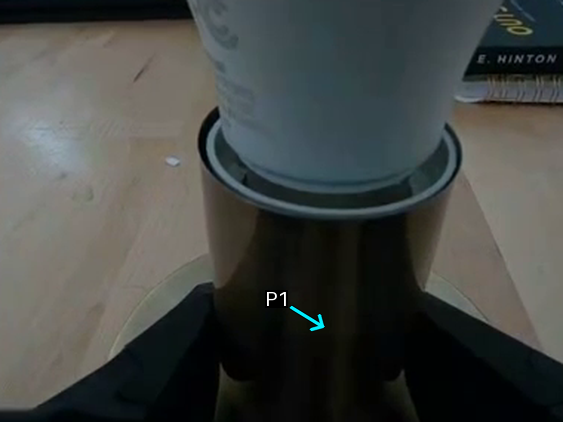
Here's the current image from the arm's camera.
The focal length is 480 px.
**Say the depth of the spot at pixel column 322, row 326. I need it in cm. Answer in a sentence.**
In camera coordinates, the spot at pixel column 322, row 326 has a depth of 7.6 centimeters.

